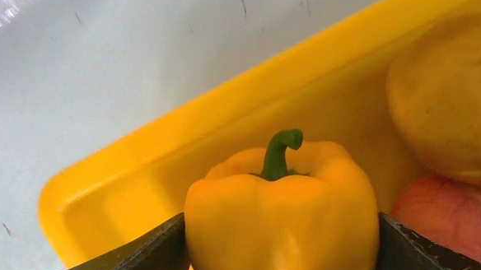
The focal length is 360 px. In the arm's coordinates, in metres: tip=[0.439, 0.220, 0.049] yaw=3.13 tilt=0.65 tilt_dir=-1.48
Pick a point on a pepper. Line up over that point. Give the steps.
Pepper: at (284, 241)
Spot straight below the gripper: (280, 217)
Gap right in the image ≈ 0.005 m
Gap up in the image ≈ 0.006 m, ignoring height (the point only appears below the landing spot because of the viewpoint)
Image right, in the arm's axes = (cos(yaw), sin(yaw)) = (cos(3.13), sin(3.13)) = (-1.000, 0.012)
Image up, in the arm's axes = (-sin(yaw), cos(yaw)) = (-0.012, -1.000)
Move = gap right * image right + gap up * image up = 0.005 * (-1.000, 0.012) + 0.006 * (-0.012, -1.000) = (-0.005, -0.006) m
Goal = tip + move = (0.439, 0.220) + (-0.005, -0.006) = (0.434, 0.214) m
Length of the move = sqrt((-0.005)^2 + (-0.006)^2) = 0.008 m
Lined up to begin with (within 0.02 m)? 0.008 < 0.02, so yes
